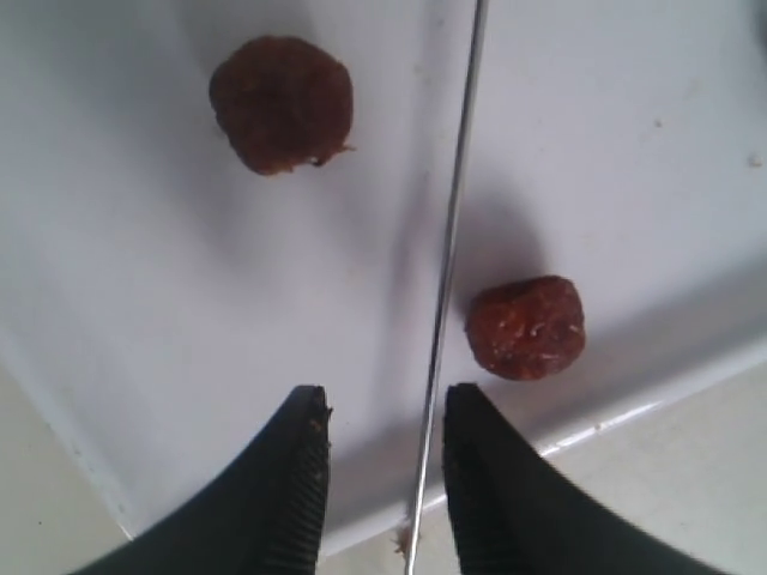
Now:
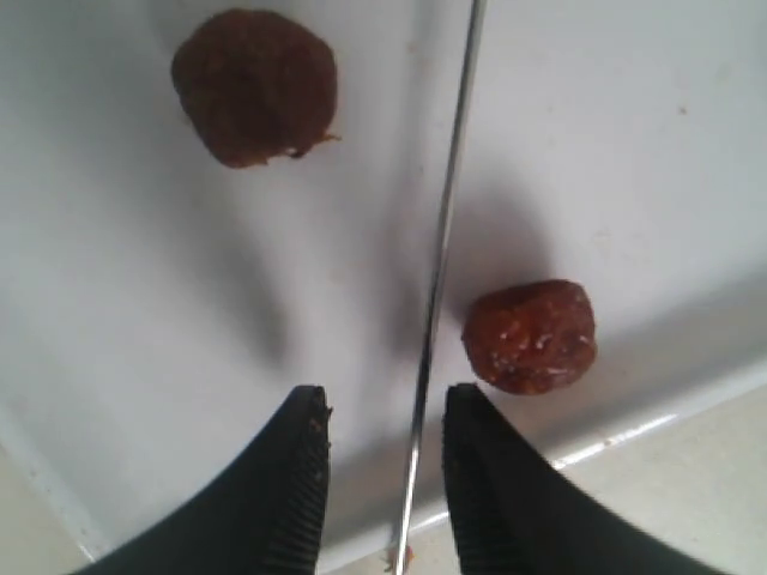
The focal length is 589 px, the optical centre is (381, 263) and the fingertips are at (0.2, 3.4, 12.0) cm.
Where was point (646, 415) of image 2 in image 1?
[633, 401]
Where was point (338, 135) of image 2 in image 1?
[353, 146]
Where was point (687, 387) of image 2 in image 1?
[669, 374]
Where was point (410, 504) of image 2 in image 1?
[422, 484]
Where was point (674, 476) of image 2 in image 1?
[660, 460]
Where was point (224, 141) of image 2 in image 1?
[256, 152]
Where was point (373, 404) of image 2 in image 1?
[387, 391]
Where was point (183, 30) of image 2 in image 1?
[218, 54]
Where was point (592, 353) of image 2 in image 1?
[581, 341]
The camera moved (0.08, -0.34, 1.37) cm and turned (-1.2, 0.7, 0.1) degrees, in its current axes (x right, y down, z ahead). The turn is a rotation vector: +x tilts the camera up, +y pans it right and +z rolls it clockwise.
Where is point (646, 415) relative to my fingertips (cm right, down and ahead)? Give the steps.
Match in image 1: (633, 401)
Lens distortion: small
Without the rotation = (633, 401) rotated by (1.2, -0.7, -0.1) degrees = (624, 387)
Disparity in y = 387 - 415 = -28 px
Pixels from centre = 387 - 263 = 124 px
Depth = (focal length · move down - pixels from centre · move ahead) / disparity = (589 · (-0.34) - 124 · 1.37) / (-28) = (-200.26 - 169.88) / (-28) = -370.14 / (-28) = 13.2 cm
Right of the camera = (x - centre x) · depth / focal length = (646 - 381) · 13.2 / 589 = 5.9 cm
Down from the camera = (y - centre y) · depth / focal length = (415 - 263) · 13.2 / 589 = 3.4 cm
Offset = (right, down, depth) - fingertips = (5.9, 3.4, 13.2) - (0.2, 3.4, 12.0) = (5.7, 0.0, 1.2) cm
If I closed now, would that point be between the fingertips? no
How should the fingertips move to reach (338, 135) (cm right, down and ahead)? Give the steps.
Match in image 1: (353, 146)
Lens distortion: small
Without the rotation = (353, 146) rotated by (1.2, -0.7, -0.1) degrees = (345, 133)
Disparity in x = 345 - 338 = 7 px, too small to triangulate
Depth by eye ≈ 11.7 cm
Right of the camera = (x - centre x) · depth / focal length = (338 - 381) · 11.7 / 589 = -0.9 cm
Down from the camera = (y - centre y) · depth / focal length = (135 - 263) · 11.7 / 589 = -2.5 cm
Offset = (right, down, depth) - fingertips = (-0.9, -2.5, 11.7) - (0.2, 3.4, 12.0) = (-1.1, -5.9, -0.3) cm
If I closed now, would that point be between the fingertips? no
